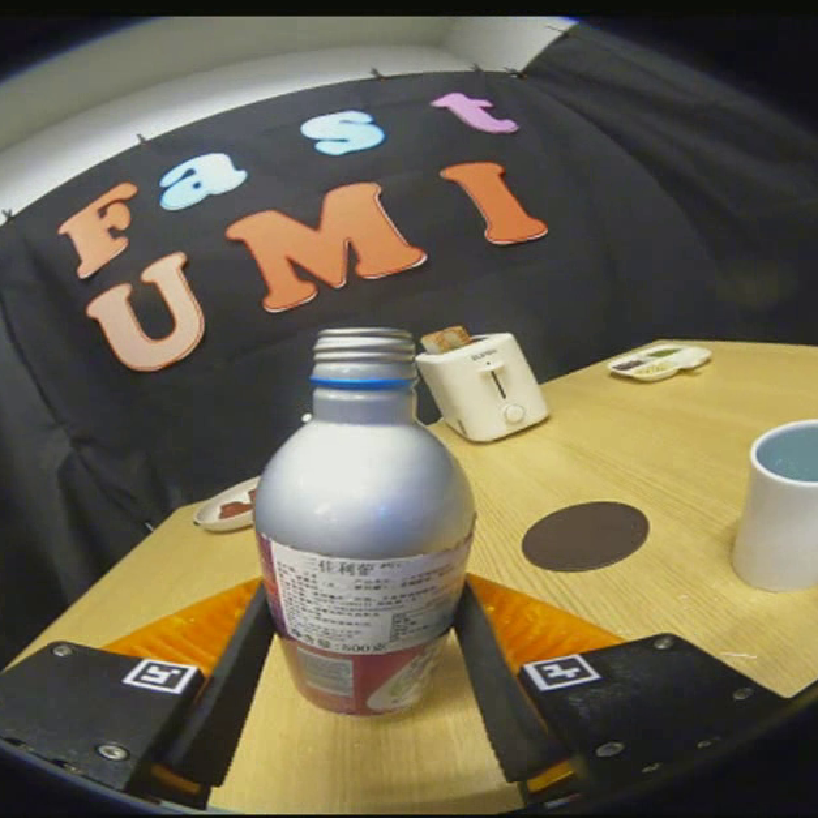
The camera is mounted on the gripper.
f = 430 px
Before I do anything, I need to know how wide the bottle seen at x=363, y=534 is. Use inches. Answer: 2.3 in
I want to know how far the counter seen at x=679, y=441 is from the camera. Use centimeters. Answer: 31.7 cm
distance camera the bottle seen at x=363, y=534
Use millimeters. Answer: 96 mm
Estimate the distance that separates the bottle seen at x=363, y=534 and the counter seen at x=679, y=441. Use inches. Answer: 15.0 in
